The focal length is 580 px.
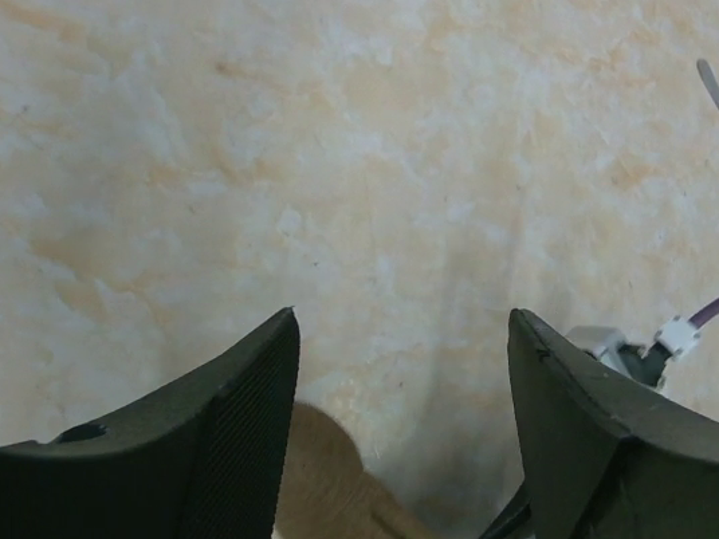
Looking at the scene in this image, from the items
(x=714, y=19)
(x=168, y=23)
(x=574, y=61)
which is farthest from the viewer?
(x=714, y=19)

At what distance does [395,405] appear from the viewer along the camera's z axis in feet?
1.166

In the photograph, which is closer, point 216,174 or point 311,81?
point 216,174

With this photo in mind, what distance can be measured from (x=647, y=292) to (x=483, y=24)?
24.8 cm

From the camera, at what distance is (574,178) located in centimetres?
43.2

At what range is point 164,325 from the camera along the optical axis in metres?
0.306

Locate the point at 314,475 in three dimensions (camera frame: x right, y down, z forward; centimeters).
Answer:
(-2.1, 9.8, 28.2)

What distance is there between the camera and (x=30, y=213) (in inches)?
11.25

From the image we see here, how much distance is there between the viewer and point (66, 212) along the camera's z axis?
292mm

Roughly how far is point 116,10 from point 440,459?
12.48 inches

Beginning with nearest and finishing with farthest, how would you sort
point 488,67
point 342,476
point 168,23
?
point 342,476 → point 168,23 → point 488,67

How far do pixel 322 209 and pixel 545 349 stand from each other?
0.246m

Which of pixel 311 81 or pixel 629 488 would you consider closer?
pixel 629 488

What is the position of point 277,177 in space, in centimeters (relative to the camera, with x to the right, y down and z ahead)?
(-4.7, -5.3, 33.7)

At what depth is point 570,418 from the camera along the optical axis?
91mm

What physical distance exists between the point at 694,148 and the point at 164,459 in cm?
55.2

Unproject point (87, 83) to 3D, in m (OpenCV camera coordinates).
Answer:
(-0.137, -0.094, 0.300)

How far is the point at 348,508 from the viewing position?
0.276m

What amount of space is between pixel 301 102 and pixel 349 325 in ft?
0.445

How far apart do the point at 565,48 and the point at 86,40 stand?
1.105ft

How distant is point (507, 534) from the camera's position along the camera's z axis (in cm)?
29.4

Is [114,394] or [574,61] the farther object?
[574,61]

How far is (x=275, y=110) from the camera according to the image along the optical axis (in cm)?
33.9
